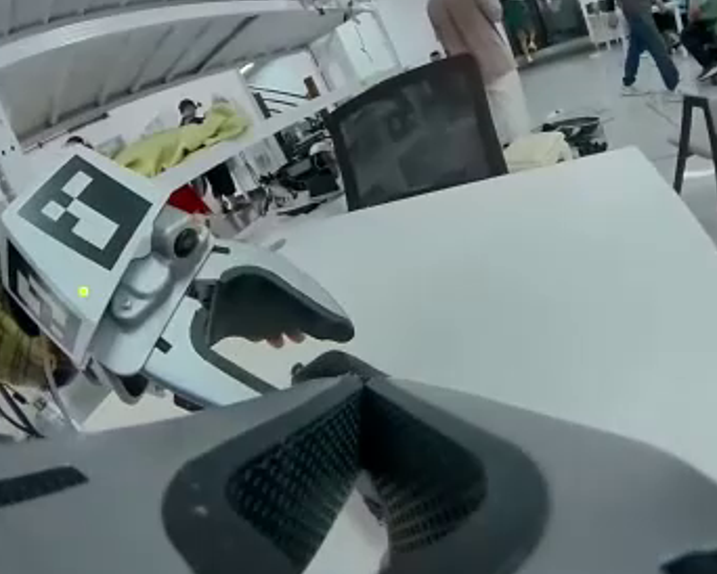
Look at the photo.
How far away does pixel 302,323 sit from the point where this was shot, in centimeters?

21.8 cm

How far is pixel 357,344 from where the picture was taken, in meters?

0.352 m

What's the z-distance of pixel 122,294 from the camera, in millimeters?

135 mm

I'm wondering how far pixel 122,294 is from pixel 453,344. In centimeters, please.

25.8 cm

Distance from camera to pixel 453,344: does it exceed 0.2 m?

yep

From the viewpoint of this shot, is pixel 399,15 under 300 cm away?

nope

